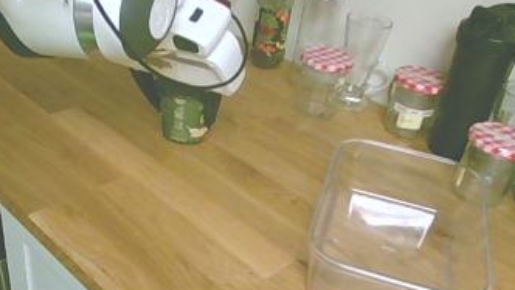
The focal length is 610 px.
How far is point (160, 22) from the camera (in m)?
0.598
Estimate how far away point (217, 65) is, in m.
0.706
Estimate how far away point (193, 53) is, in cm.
70.4
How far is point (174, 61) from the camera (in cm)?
75.2
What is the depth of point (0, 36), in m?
0.612
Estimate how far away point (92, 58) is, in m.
0.613
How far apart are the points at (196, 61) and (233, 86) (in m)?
0.054
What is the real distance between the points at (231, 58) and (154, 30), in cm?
14.8
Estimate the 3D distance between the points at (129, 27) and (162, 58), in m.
0.195
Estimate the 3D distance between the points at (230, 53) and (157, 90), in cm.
18.0
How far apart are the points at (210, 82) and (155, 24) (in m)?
0.173
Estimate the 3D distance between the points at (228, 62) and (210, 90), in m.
0.075
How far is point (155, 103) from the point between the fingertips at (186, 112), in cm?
4.7
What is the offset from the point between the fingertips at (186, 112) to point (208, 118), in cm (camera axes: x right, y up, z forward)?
3.1, -1.5, -3.7
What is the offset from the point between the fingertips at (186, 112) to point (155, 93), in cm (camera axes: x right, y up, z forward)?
-4.3, 2.3, -1.8
